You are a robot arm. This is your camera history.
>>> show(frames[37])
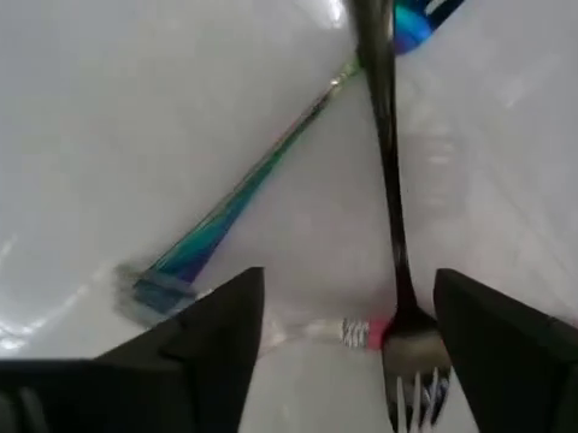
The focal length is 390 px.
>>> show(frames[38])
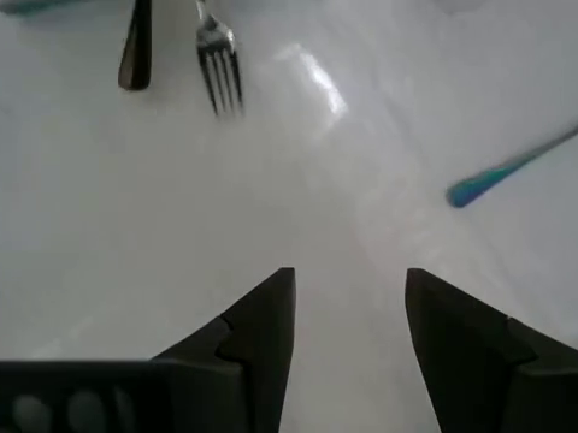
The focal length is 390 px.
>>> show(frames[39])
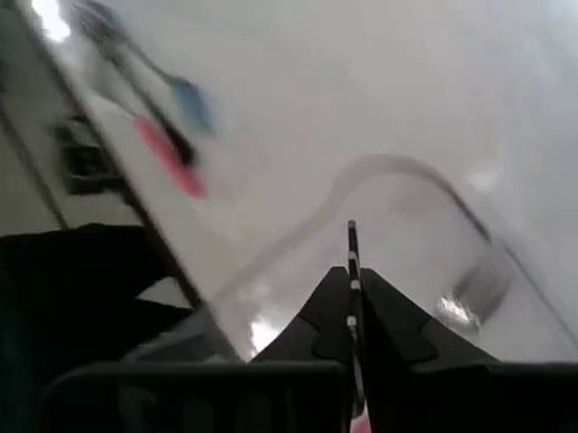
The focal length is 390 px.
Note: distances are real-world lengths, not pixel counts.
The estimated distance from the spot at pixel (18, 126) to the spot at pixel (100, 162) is 228.2cm.
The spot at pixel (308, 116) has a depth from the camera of 28.1cm.
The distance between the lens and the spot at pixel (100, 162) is 39.9cm.
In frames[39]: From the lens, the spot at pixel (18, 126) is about 222.6cm away.
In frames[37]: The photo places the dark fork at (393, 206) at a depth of 13.4cm.
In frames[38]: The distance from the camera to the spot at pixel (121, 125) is 27.4cm.
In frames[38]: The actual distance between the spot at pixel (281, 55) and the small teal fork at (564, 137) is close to 22.1cm.
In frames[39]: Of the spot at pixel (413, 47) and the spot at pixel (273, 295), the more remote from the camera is the spot at pixel (273, 295).
